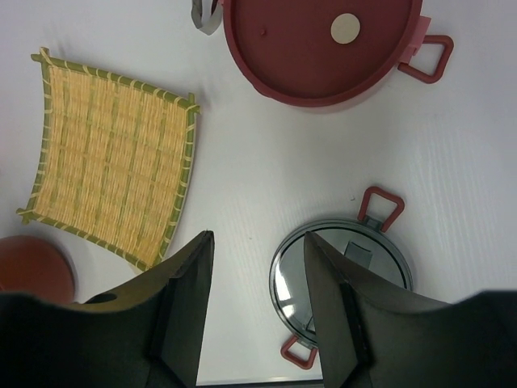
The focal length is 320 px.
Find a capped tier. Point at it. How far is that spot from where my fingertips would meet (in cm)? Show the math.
Where the fingertips would meet: pixel (257, 238), depth: about 14.9 cm
Capped tier: pixel (315, 57), depth: about 24.2 cm
Forward = object depth - fingertip depth = 24.2 - 14.9 = 9.3 cm
Right of the fingertips: about 4.3 cm
Down from the fingertips: about -12.7 cm
Total distance = sqrt(forward^2 + right^2 + down^2) = sqrt(9.3^2 + 4.3^2 + (-12.7)^2) = 16.3 cm
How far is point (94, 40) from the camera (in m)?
0.37
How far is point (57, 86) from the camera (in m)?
0.37
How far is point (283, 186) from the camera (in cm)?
33.1
